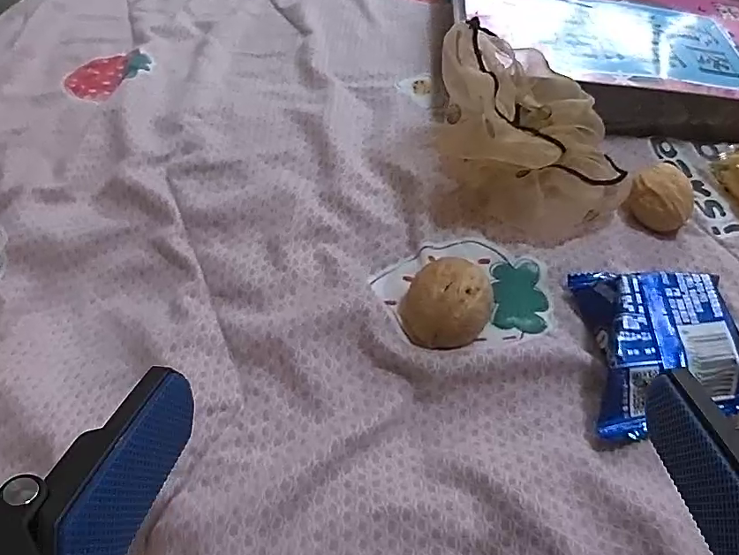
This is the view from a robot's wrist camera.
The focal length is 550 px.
Q: Say someone nudges the blue packet at pixel (651, 324) straight away from the middle of the picture. Would it slide right or left?
A: Right.
Q: Which appears later when sweeping across the photo from right to left, the blue packet at pixel (651, 324) or the walnut at pixel (444, 308)?
A: The walnut.
